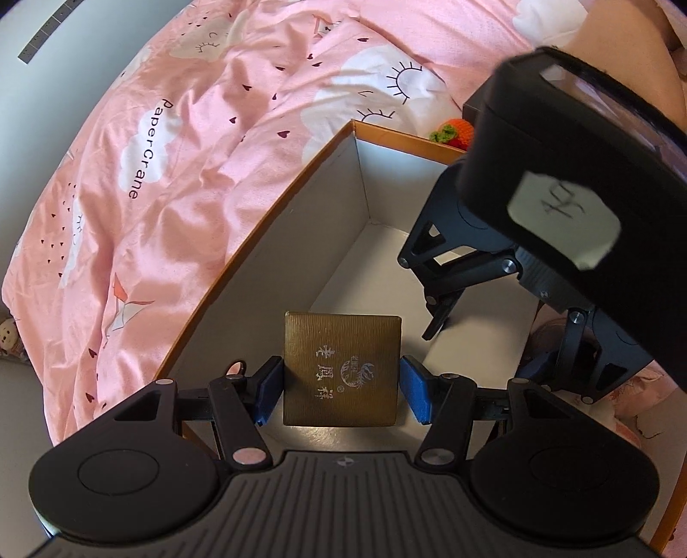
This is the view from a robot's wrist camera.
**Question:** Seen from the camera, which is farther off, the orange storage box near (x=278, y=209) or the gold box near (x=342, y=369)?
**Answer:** The orange storage box

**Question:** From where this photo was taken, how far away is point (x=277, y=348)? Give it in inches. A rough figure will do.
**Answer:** 10 inches

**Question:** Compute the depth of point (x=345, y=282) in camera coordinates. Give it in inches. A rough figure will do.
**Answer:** 11 inches

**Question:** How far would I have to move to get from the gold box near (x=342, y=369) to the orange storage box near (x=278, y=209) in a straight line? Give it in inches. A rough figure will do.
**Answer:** 4 inches

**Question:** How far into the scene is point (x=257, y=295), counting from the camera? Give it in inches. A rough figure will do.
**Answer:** 8 inches

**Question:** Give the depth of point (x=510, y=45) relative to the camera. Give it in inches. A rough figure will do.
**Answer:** 10 inches

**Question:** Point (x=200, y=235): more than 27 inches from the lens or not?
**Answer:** No

